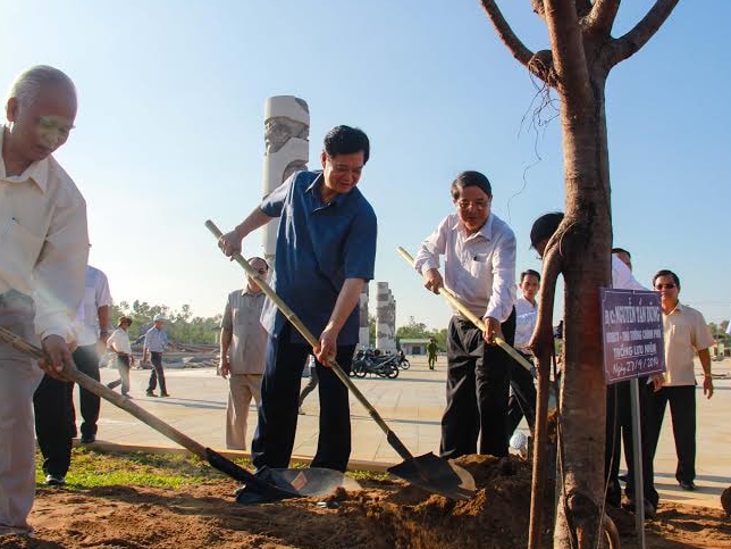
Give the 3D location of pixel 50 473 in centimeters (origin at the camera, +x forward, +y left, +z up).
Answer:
(390, 184, -116)

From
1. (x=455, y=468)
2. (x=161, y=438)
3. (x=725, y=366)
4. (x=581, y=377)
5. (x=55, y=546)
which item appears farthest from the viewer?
(x=725, y=366)

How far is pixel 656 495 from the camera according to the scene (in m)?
3.62

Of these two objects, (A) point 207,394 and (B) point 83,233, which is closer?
(B) point 83,233

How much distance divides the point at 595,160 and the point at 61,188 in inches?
78.8

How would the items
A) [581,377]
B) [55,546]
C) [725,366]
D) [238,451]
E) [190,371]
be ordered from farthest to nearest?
[725,366], [190,371], [238,451], [55,546], [581,377]

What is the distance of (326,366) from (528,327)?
308cm

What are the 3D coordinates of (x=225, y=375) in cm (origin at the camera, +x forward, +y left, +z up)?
(576, 121, -88)

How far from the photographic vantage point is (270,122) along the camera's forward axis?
14.8 metres

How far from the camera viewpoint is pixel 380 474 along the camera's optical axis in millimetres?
4565

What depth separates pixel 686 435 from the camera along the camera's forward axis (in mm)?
4662

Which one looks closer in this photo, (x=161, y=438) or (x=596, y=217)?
(x=596, y=217)

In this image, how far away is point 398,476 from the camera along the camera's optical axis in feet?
11.2

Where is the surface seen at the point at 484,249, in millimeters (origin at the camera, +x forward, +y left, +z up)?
(4121, -740, 156)

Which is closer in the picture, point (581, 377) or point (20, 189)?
point (581, 377)

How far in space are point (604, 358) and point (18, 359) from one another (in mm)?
2056

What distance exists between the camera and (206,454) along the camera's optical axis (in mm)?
2849

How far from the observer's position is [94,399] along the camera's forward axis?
5490 millimetres

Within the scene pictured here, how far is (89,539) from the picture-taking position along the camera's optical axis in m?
2.50

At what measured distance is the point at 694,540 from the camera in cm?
295

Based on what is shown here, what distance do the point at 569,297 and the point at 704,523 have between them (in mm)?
2191

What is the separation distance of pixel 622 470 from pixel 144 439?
4.32 m

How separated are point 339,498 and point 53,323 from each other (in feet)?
5.52
